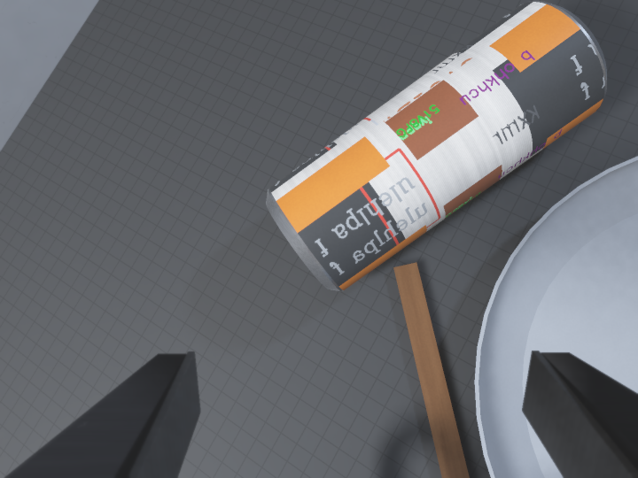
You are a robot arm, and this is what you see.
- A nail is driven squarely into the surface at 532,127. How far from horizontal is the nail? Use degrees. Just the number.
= 36
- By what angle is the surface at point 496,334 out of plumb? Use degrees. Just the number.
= 56
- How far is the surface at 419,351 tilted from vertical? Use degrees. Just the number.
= 90
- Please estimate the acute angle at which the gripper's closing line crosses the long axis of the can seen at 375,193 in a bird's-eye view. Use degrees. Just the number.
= 34
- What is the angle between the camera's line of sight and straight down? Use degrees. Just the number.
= 18
